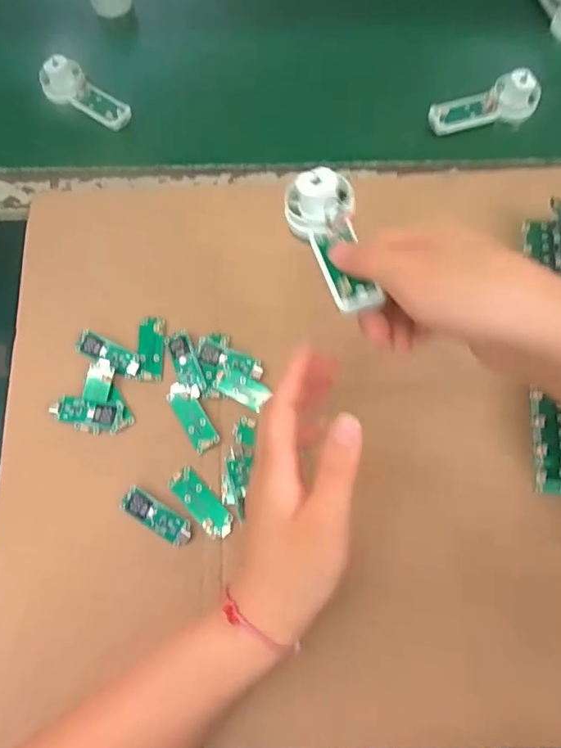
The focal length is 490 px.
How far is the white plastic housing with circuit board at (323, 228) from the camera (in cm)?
26.9
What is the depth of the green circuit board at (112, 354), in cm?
35.9
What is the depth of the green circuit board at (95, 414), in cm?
34.6
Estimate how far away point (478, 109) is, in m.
0.411
